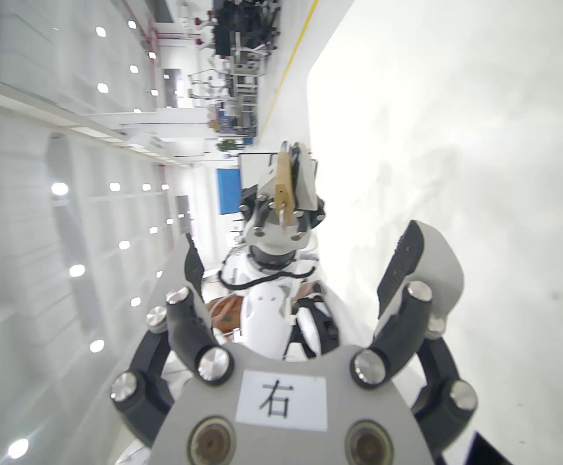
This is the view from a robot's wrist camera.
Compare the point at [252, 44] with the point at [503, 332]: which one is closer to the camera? point at [503, 332]
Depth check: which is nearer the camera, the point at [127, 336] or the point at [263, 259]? point at [263, 259]
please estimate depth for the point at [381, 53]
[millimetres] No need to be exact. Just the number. 293
